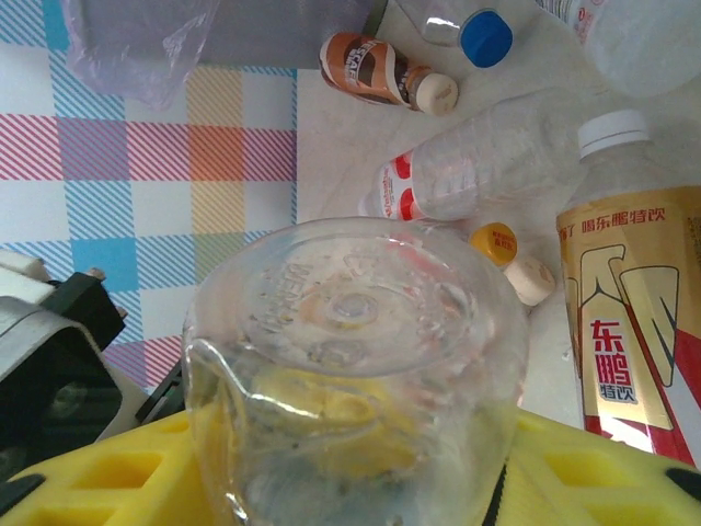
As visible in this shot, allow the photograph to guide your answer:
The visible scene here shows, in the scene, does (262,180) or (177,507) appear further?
(262,180)

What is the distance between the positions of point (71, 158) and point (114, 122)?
0.079 m

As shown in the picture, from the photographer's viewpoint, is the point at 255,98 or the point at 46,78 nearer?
the point at 46,78

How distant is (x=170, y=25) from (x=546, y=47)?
0.987 feet

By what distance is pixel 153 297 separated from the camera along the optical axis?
0.700m

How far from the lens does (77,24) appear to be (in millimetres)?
338

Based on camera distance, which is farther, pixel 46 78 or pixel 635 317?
pixel 46 78

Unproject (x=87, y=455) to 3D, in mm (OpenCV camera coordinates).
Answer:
(-42, 31, 69)

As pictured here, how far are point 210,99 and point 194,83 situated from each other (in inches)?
1.25

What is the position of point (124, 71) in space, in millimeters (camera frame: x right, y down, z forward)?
(-206, -179, 397)

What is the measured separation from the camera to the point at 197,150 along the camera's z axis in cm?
68.7

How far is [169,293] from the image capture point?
711mm

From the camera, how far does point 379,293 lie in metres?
0.088

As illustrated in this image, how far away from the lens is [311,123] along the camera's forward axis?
0.638 metres

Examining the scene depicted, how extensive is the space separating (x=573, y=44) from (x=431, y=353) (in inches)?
10.88

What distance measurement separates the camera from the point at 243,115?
70.9cm

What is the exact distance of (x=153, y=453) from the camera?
0.070m
